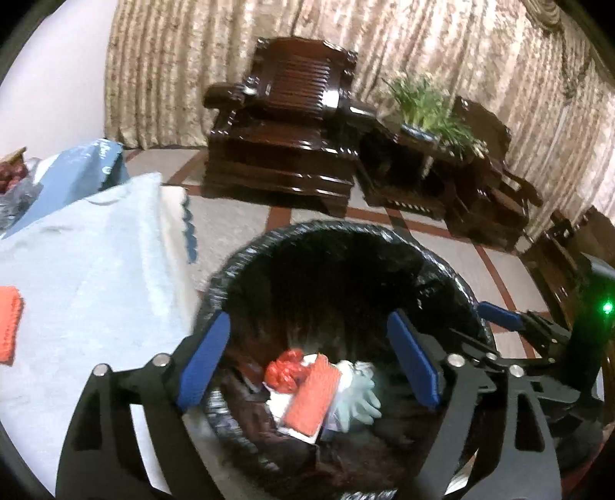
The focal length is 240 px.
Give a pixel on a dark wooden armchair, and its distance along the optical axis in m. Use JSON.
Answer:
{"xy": [281, 126], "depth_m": 1.297}

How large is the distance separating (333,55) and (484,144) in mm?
1165

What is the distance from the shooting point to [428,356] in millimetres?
76

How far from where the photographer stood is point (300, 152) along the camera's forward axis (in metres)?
1.053

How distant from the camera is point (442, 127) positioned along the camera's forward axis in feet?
3.910

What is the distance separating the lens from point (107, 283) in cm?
19.3

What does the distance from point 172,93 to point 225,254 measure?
5.246 ft

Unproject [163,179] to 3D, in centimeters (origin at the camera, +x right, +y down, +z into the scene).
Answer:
(-95.8, -48.0, 128.4)

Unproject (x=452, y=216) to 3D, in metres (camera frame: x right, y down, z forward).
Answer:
(1.014, -0.255, 1.443)

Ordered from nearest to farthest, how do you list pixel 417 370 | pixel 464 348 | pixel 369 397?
pixel 417 370, pixel 464 348, pixel 369 397

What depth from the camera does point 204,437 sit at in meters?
0.114

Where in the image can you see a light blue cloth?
(96, 269)

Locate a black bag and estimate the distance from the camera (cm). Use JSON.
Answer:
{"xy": [308, 226], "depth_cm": 28.8}

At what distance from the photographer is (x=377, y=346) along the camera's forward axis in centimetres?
38.4

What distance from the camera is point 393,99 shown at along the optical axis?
1.397 metres

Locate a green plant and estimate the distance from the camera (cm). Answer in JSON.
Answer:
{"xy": [427, 111], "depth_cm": 112.9}

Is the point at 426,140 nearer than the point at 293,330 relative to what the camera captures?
No

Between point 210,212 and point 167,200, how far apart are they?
819 millimetres

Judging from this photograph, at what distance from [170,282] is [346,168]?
1049 mm

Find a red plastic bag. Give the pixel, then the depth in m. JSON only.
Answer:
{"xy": [286, 371], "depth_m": 0.322}

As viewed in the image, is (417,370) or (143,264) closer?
(417,370)

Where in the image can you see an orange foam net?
(313, 396)

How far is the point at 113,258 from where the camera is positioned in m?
0.215
